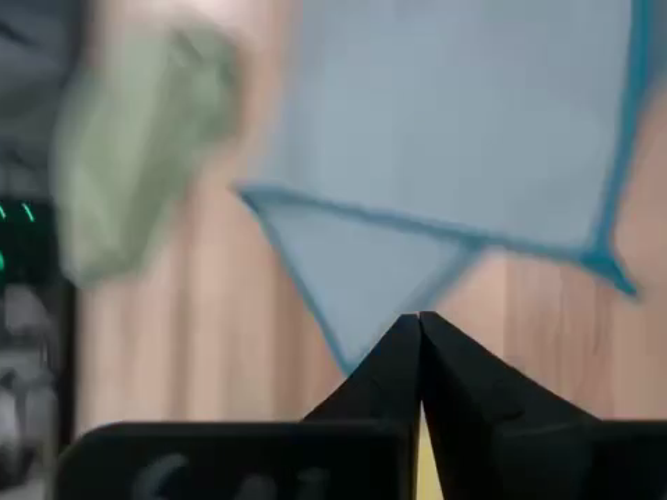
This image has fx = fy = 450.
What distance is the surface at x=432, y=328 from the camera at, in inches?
3.7 in.

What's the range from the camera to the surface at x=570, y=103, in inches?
7.6 in.

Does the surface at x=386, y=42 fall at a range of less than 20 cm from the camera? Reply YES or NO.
NO.

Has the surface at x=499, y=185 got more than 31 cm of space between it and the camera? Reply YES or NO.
NO.

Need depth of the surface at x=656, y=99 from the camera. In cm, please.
17.1 cm.

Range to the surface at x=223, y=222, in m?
0.364 m.

